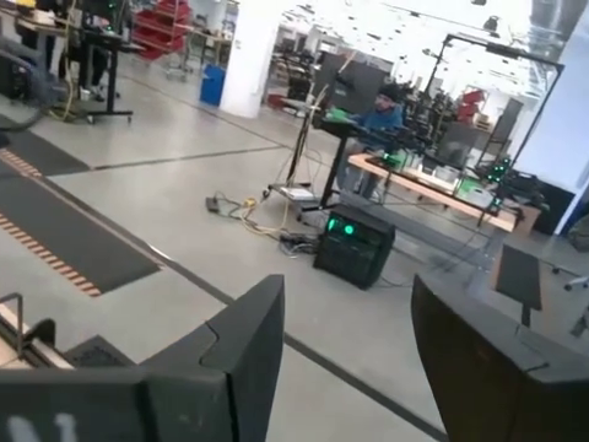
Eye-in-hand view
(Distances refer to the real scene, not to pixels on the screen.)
Give an estimate of the distance between the spot at pixel x=487, y=102 and the spot at pixel x=214, y=295. No need to be exact. Reply in plain English.
Looks like 9 feet.

What's the distance to the spot at pixel x=254, y=65 from the camera position? No need to be exact. Reply in plain English.
It's roughly 20 feet from the lens.

How far is the spot at pixel x=487, y=102 from me, looking through this camera? No need to be exact. Reply in plain English.
Estimated at 11 feet.

Tell me whether the spot at pixel x=48, y=48 is closer to the camera than the spot at pixel x=432, y=273. Write 1 for yes and 0 for no.
0

i need the depth for the spot at pixel x=214, y=295
No need to be exact. Reply in plain English.
Depth: 8 feet.

Estimate depth: the spot at pixel x=577, y=69. No need to be exact. Reply in plain English.
That's 16 feet.

